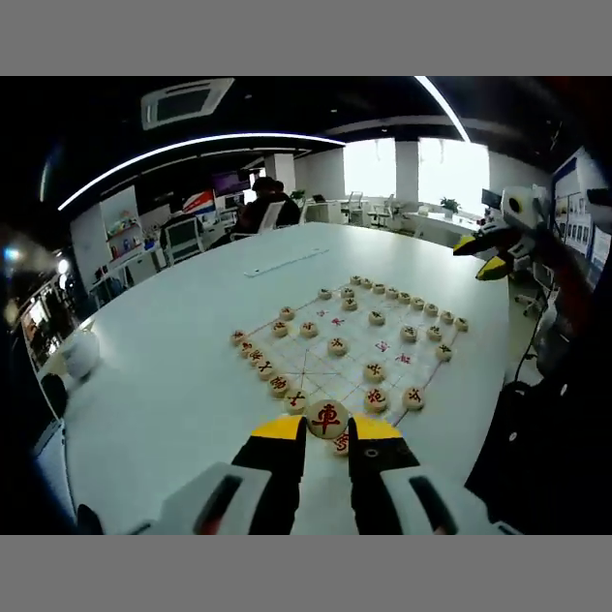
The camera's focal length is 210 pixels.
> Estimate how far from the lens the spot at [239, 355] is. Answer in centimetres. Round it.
28 cm
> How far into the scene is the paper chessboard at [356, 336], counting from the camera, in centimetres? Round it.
29 cm
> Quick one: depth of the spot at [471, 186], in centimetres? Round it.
248 cm
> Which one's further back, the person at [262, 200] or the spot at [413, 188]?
the spot at [413, 188]
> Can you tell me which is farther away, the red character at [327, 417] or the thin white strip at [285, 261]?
the thin white strip
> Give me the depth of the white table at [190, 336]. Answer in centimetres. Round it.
34 cm
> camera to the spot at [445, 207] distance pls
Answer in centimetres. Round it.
223 cm
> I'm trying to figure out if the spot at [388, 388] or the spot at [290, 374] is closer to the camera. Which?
the spot at [388, 388]
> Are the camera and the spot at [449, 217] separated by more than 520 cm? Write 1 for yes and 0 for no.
0
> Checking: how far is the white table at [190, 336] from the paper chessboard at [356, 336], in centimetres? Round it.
30 cm
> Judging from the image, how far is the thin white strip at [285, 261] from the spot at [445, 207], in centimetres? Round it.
298 cm
